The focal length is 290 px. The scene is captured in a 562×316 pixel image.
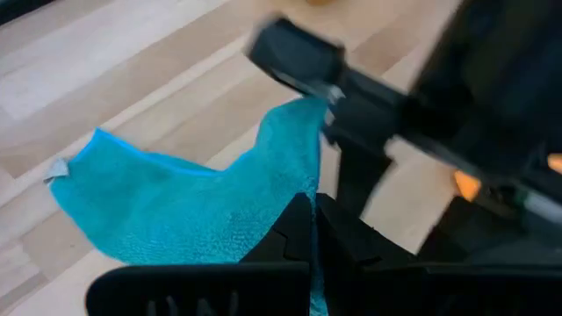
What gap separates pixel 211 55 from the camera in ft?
1.027

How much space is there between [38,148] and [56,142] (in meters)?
0.015

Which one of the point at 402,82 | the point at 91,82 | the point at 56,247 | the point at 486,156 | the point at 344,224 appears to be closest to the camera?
the point at 344,224

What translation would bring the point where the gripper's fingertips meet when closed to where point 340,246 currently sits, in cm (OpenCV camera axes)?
(0.4, 0.2, -4.1)

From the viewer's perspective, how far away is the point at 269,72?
4.47 inches

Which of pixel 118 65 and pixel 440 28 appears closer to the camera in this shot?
pixel 118 65

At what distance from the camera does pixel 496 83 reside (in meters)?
0.089

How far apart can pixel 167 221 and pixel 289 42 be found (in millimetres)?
198

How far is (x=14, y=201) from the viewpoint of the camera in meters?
0.244

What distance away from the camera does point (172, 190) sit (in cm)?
25.9

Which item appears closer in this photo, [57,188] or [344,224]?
[344,224]

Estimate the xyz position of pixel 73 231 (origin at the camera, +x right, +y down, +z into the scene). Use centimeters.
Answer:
(-18.4, 6.2, 24.6)

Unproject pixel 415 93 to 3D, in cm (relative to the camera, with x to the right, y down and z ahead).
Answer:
(5.1, -2.6, 10.9)

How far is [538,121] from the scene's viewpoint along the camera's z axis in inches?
3.49

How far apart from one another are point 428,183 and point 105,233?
0.333 m

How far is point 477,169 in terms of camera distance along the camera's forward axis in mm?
104

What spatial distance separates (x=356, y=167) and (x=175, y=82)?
246 millimetres

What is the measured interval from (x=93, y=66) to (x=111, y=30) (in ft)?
0.150

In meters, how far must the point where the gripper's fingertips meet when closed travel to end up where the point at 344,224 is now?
0.033

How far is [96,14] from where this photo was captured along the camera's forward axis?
30.0 centimetres

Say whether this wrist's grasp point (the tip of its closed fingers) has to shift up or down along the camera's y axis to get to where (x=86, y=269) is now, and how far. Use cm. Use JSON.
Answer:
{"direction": "down", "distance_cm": 7.4}

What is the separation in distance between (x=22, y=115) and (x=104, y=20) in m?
0.125

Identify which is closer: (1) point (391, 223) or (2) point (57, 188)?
(2) point (57, 188)

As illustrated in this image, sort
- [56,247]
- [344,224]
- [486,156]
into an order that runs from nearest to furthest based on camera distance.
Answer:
[344,224], [486,156], [56,247]

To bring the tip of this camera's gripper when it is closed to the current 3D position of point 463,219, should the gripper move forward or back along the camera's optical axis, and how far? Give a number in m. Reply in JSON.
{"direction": "forward", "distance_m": 0.035}

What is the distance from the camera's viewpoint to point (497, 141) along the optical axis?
97mm

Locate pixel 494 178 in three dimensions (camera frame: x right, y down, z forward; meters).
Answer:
(0.077, 0.007, 0.103)
